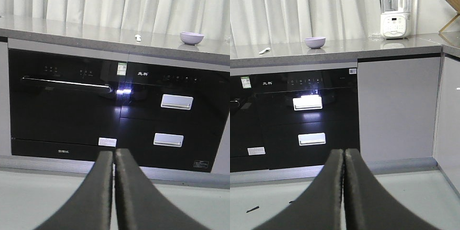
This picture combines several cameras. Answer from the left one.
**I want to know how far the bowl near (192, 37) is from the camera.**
54.8 in

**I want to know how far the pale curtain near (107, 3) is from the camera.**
69.1 in

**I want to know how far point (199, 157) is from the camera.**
61.3 in

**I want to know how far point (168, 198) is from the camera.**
59.6 in

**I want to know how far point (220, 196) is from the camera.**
61.9 in

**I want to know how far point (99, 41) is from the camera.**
48.8 in

